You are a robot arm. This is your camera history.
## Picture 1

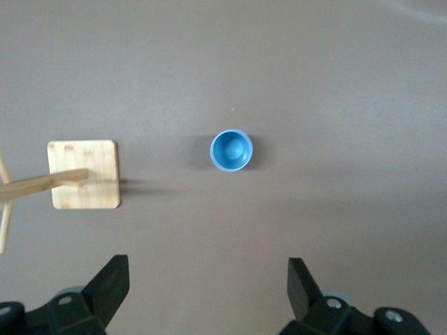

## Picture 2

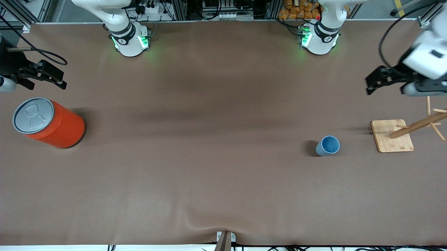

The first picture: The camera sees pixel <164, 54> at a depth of 59.7 centimetres.
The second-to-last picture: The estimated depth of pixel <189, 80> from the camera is 60.2 centimetres.
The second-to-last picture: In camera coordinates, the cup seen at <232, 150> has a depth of 60.7 centimetres.
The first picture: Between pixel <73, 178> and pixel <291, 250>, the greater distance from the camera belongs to pixel <291, 250>.
